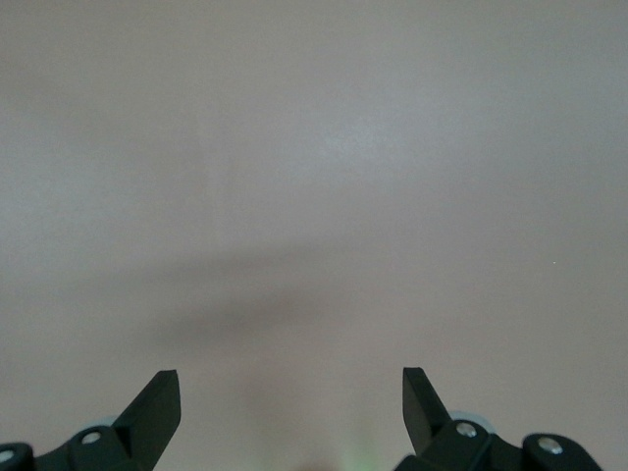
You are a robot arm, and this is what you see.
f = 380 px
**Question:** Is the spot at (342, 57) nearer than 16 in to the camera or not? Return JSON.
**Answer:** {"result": false}

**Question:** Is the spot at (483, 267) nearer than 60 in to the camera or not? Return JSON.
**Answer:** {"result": true}

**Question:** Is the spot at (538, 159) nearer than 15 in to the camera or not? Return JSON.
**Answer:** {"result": false}

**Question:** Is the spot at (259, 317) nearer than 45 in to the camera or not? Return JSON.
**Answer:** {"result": true}

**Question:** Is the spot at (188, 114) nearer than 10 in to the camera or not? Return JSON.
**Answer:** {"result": false}

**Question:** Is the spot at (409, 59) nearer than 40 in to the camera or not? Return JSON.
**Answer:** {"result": true}

